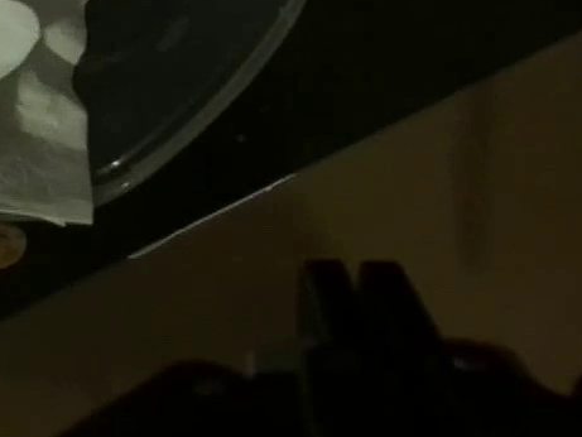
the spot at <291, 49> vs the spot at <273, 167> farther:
The spot at <273, 167>.
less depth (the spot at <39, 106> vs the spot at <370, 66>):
The spot at <39, 106>.
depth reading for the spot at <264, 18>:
29.8 cm.
